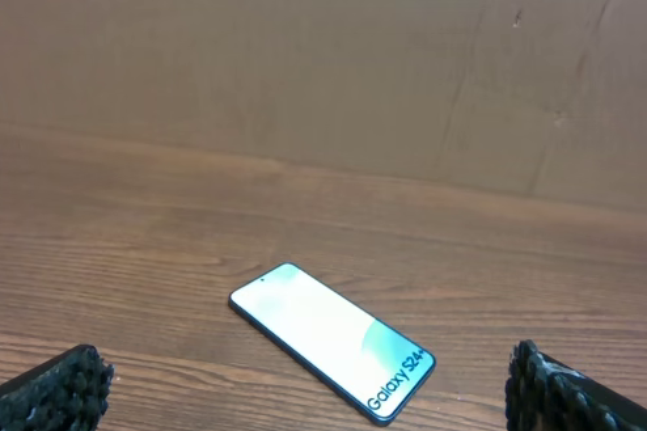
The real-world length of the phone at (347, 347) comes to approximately 0.157 meters.
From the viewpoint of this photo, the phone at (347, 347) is 0.315 meters away.
